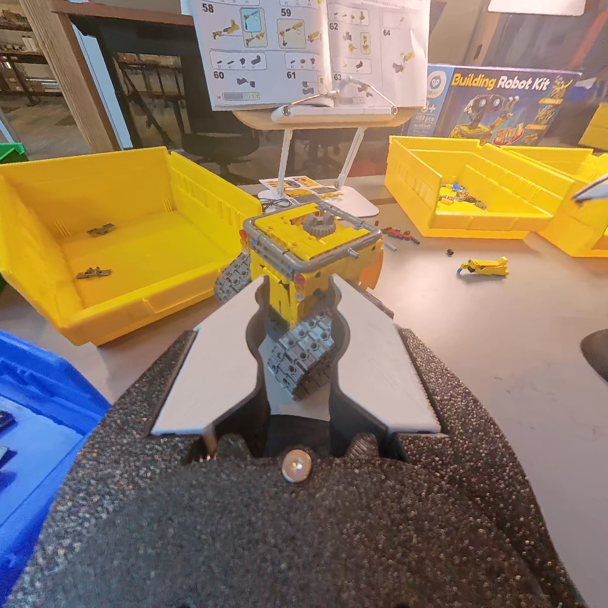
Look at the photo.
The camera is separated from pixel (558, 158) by 568 millimetres.
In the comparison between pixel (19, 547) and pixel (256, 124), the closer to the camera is pixel (19, 547).
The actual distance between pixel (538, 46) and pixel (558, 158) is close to 231 millimetres.
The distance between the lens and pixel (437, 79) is 545 millimetres.
